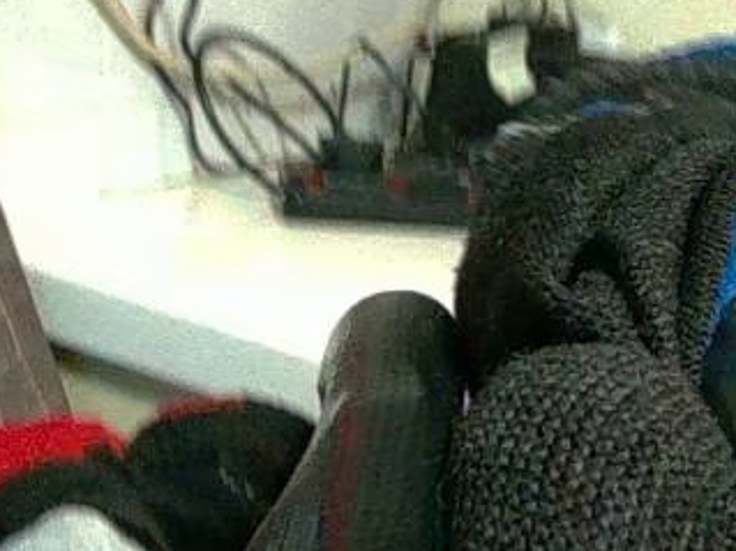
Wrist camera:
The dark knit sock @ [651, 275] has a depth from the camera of 2.9 inches.
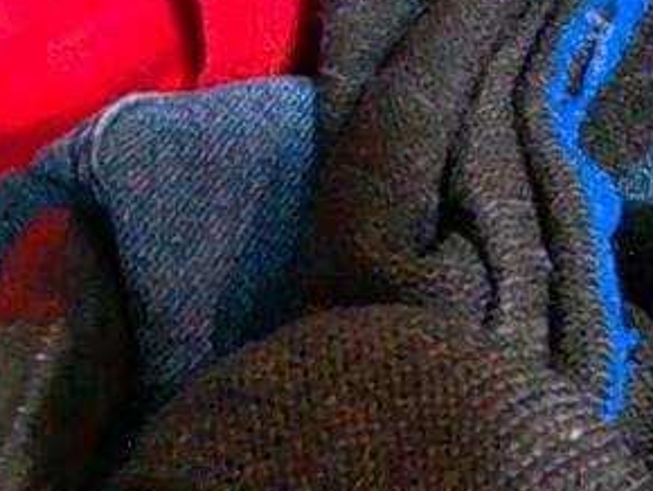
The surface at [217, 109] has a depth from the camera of 3.8 inches.
